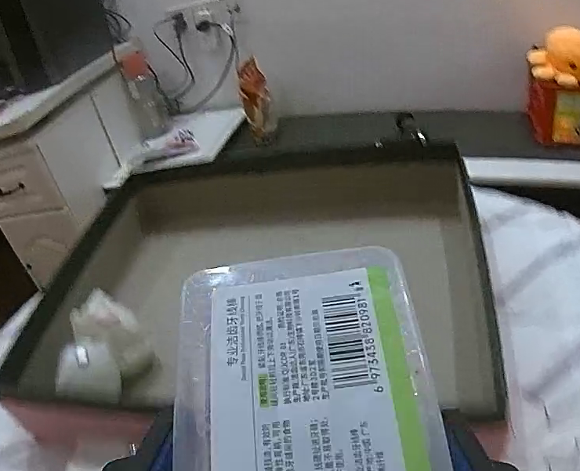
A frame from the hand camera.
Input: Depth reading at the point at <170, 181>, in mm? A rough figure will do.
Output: 409
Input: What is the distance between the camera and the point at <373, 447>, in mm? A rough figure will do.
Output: 88
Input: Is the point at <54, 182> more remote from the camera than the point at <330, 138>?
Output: no
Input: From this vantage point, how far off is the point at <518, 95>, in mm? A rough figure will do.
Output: 1168
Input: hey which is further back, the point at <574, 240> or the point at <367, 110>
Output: point at <367, 110>
